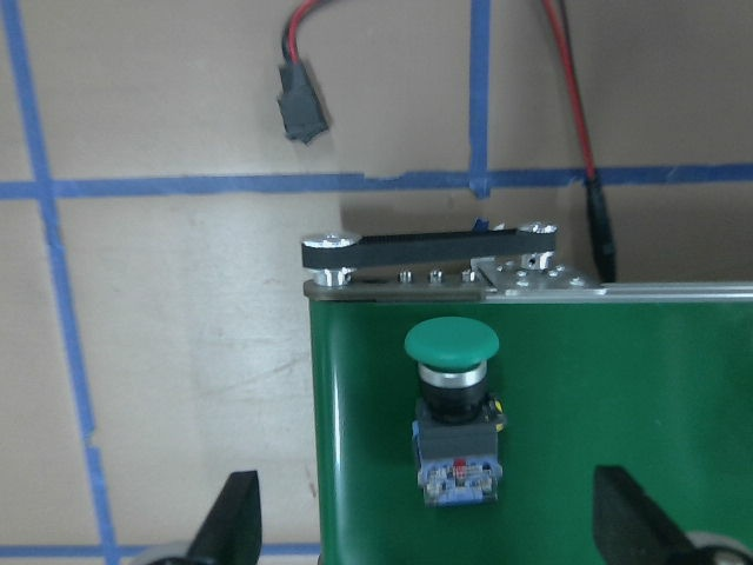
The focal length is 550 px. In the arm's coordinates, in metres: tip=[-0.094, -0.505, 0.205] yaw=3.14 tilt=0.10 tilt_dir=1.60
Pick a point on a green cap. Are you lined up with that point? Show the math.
Green cap: at (451, 344)
Where the gripper would land: (407, 367)
Offset right in the picture ≈ 0.019 m
Offset up in the picture ≈ 0.015 m
Picture right, in the arm's axes = (cos(yaw), sin(yaw)) = (cos(3.14), sin(3.14)) = (-1.000, 0.002)
Picture up, in the arm's axes = (-sin(yaw), cos(yaw)) = (-0.002, -1.000)
Move = offset right × picture right + offset up × picture up = 0.019 × (-1.000, 0.002) + 0.015 × (-0.002, -1.000) = (-0.019, -0.015) m
Target = tip + move = (-0.094, -0.505) + (-0.019, -0.015) = (-0.113, -0.520) m
Distance to move = √((-0.019)² + (-0.015)²) = 0.024 m
Lined up (within 0.02 m)? 0.024 ≥ 0.02, so no
